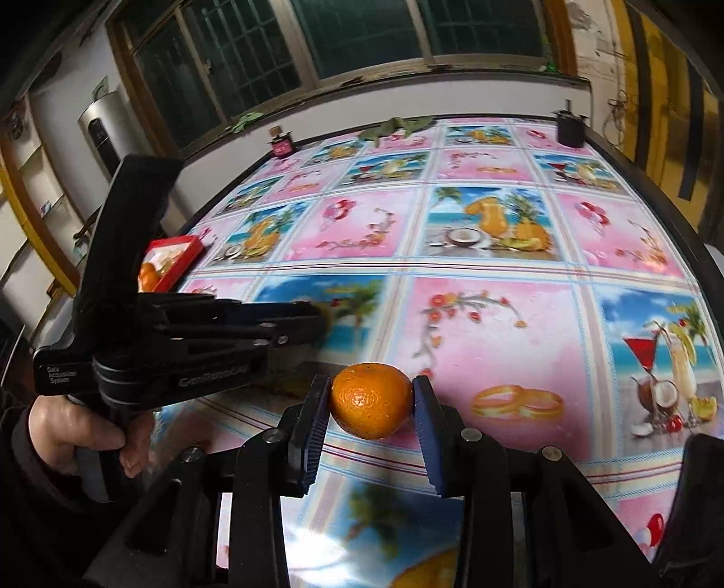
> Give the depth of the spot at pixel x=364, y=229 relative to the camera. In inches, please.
Approx. 10.9 inches
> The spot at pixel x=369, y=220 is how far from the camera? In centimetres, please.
Approx. 28.7 centimetres
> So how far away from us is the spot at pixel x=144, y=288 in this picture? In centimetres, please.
Approx. 30.4 centimetres
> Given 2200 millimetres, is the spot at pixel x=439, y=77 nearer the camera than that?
Yes
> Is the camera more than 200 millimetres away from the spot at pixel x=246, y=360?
No
